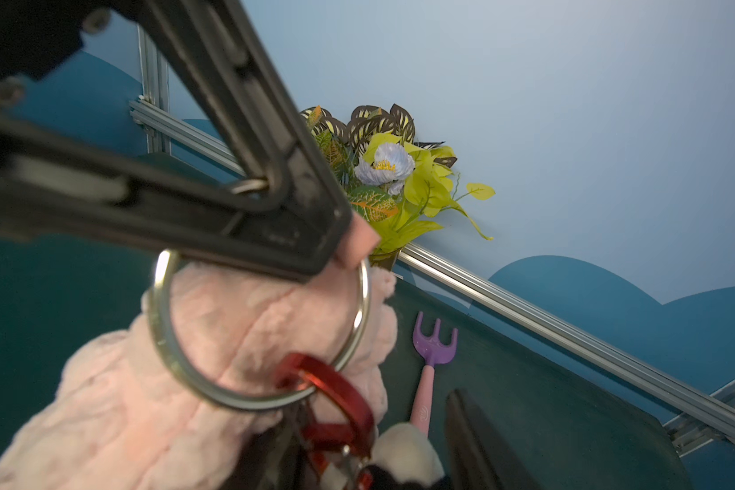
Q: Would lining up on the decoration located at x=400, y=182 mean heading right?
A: yes
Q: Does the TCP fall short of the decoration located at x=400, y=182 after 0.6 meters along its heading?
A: no
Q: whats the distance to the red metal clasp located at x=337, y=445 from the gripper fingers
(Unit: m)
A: The fingertips are 0.022 meters from the red metal clasp located at x=337, y=445.
